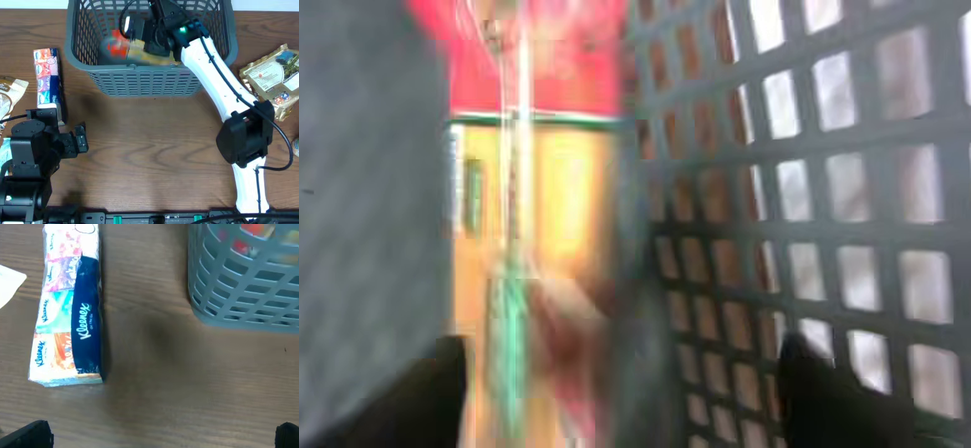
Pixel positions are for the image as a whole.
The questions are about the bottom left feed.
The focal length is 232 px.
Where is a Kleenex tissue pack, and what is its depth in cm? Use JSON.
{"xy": [69, 309], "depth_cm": 26.9}
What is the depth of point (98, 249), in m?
0.322
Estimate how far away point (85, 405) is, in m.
0.292
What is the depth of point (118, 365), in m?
0.316
